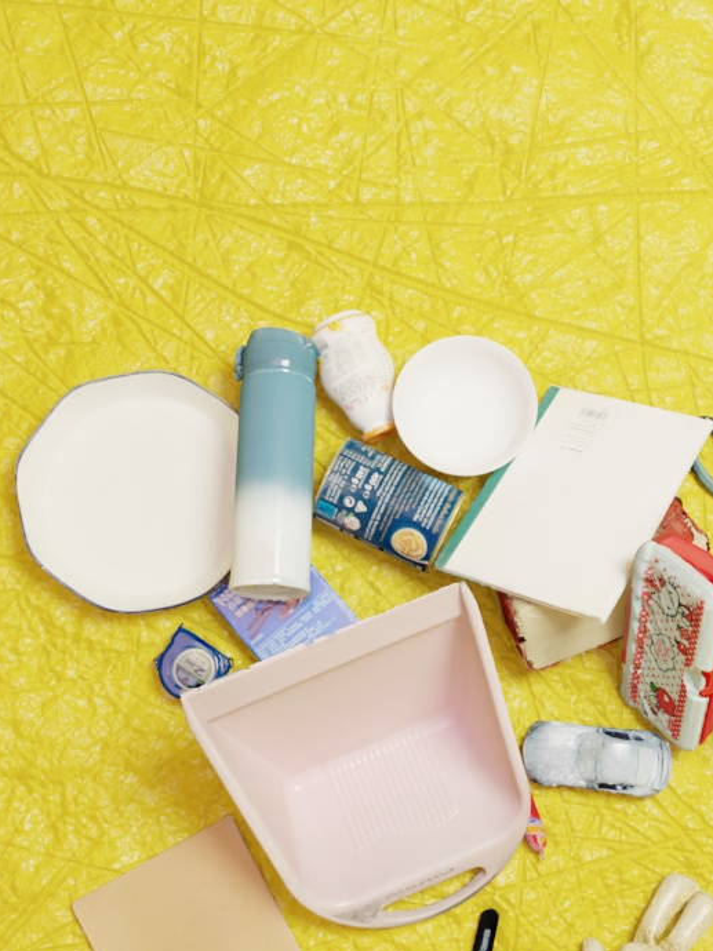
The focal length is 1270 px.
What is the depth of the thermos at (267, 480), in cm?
101.8
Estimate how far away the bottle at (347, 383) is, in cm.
106.7
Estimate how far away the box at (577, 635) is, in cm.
101.4
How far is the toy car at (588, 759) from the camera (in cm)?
103.3
